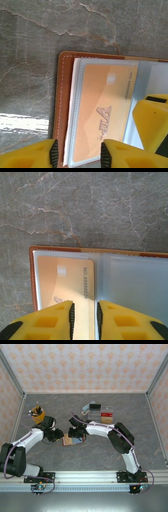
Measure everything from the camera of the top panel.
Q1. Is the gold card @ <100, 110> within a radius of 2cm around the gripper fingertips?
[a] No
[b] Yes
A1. a

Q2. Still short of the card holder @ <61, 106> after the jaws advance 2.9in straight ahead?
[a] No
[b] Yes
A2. a

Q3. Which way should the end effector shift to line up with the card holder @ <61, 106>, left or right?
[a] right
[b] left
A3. b

